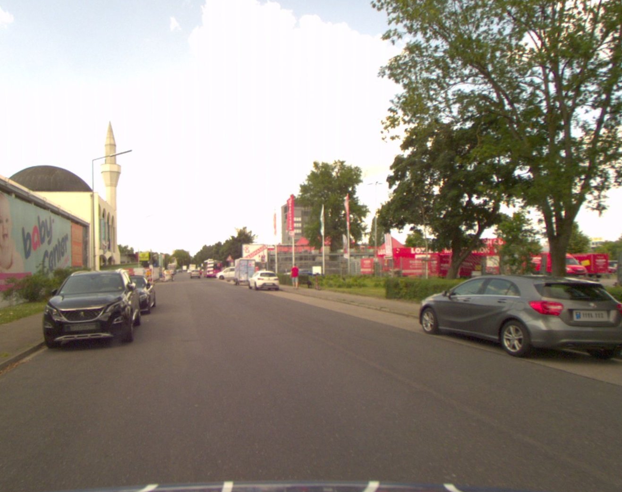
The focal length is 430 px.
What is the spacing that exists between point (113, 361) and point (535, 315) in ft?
24.2

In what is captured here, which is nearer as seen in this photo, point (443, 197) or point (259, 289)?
point (443, 197)

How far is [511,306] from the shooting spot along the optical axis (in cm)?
840

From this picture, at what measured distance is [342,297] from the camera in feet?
78.7

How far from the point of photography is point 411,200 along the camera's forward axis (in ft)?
91.5

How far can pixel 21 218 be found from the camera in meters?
25.6

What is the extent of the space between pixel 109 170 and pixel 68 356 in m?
70.4

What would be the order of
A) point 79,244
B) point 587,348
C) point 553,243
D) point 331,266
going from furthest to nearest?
point 331,266 → point 79,244 → point 553,243 → point 587,348

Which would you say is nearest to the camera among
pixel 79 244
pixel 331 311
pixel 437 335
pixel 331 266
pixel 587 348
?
pixel 587 348

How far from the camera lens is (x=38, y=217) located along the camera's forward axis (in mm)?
28979

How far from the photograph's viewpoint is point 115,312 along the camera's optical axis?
329 inches

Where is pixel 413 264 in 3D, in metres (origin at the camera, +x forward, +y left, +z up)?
(47.11, -9.83, -2.07)

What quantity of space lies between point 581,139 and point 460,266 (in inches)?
378

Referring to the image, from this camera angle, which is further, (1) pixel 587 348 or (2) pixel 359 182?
(2) pixel 359 182

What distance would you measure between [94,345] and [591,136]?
21985 mm

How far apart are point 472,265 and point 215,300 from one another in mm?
23105

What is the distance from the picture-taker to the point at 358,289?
1154 inches

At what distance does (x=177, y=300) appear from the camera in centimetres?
2116

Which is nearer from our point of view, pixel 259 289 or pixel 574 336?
pixel 574 336

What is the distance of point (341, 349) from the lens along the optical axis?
352 inches

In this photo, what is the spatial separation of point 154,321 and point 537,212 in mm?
16684

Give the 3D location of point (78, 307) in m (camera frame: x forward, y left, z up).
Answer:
(7.85, 4.68, -1.24)

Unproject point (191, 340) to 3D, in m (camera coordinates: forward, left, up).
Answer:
(9.60, 2.83, -2.22)
